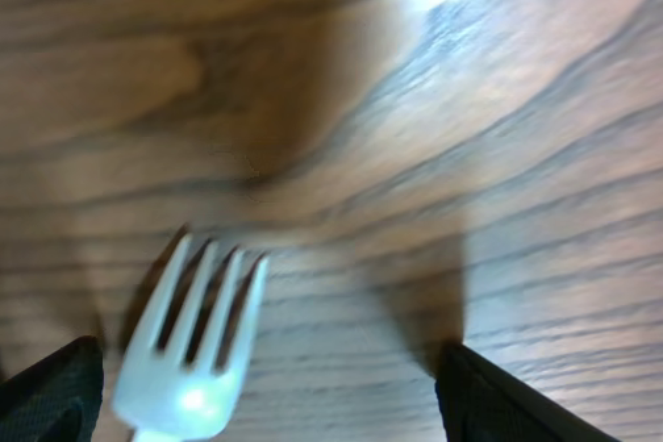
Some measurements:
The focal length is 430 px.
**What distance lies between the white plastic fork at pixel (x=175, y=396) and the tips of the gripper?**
Estimated at 2.1 centimeters.

